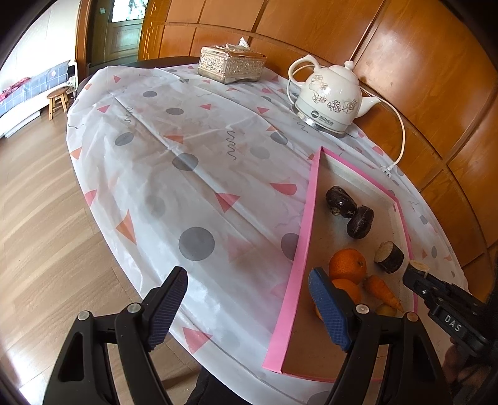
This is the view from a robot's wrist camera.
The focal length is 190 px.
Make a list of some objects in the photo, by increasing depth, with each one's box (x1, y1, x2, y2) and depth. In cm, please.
1. pink-edged cardboard box: [263, 147, 418, 382]; 12.8 cm
2. orange fruit: [332, 279, 362, 305]; 13.0 cm
3. orange fruit: [329, 248, 367, 284]; 15.0 cm
4. orange carrot: [364, 275, 404, 312]; 16.4 cm
5. dark purple vegetable piece: [374, 241, 404, 274]; 18.1 cm
6. dark purple vegetable piece: [347, 206, 374, 239]; 19.2 cm
7. dark purple vegetable piece: [326, 186, 357, 218]; 20.4 cm
8. white ceramic electric kettle: [288, 55, 380, 134]; 32.5 cm
9. tissue box: [198, 44, 266, 84]; 36.3 cm
10. kettle base: [291, 104, 347, 139]; 39.0 cm

